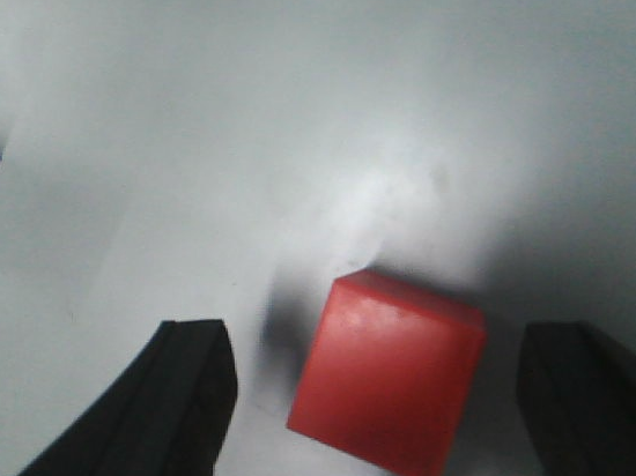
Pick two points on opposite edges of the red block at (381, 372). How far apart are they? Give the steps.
Actual size ≈ 3.2 cm
Opposite edges: (311, 348), (463, 401)
Apparent size = √((463 - 311)² + (401 - 348)²) = 161 px
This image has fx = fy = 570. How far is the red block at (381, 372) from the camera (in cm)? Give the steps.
Depth = focal length · actual size / apparent size = 570 · 3.2 / 161 = 11.3 cm
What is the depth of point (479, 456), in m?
0.148
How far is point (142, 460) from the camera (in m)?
0.077
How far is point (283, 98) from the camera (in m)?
0.161
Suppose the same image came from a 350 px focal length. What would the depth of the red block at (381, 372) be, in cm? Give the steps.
Depth = focal length · actual size / apparent size = 350 · 3.2 / 161 = 7.0 cm
